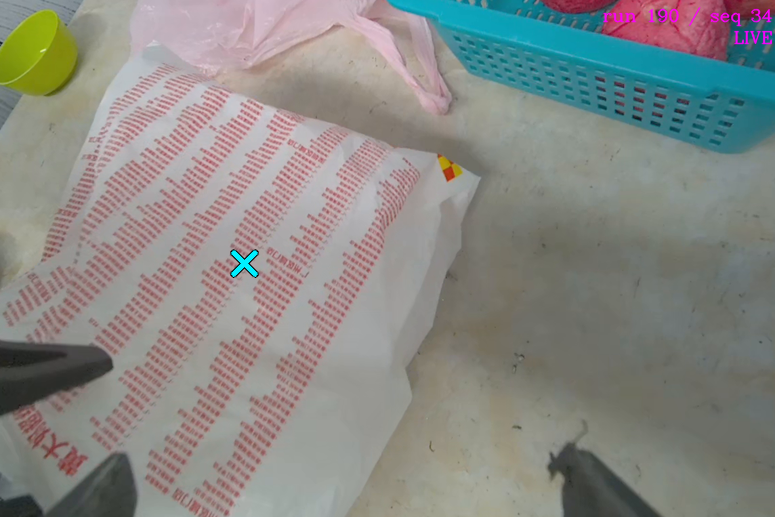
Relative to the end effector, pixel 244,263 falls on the left.
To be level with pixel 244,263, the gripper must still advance 0.123 m.
